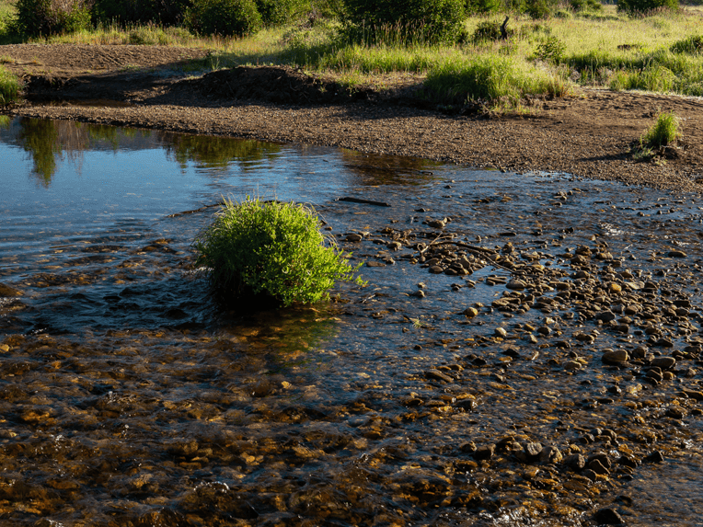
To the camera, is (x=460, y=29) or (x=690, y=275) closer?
(x=690, y=275)

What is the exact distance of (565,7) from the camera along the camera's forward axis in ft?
176

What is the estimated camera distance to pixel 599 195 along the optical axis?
45.0 feet

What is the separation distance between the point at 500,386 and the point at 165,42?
34724 millimetres

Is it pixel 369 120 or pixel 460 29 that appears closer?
pixel 369 120

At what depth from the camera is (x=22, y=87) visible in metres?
28.6

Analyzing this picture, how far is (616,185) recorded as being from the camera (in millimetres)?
14575

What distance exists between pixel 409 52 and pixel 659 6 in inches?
1199

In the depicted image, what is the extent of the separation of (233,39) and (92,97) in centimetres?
1160

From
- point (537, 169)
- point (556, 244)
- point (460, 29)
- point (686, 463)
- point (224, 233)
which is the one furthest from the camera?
point (460, 29)

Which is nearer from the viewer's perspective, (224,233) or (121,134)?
(224,233)

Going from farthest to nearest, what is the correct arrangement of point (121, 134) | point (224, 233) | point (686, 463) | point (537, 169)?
point (121, 134)
point (537, 169)
point (224, 233)
point (686, 463)

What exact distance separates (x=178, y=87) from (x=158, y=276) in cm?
2002

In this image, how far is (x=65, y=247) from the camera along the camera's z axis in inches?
395

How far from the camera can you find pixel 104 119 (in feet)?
76.1

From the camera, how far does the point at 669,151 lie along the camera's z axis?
16757 millimetres

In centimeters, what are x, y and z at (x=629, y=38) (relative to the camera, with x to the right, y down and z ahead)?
(1084, -887, 3492)

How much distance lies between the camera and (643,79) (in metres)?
25.8

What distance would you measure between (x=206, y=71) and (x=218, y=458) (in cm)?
2610

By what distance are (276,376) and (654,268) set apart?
5042mm

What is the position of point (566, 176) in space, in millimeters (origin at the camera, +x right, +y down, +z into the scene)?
(3678, -1519, 15303)

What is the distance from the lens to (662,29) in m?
40.4

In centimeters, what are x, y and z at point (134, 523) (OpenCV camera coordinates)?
(-114, 136, 448)
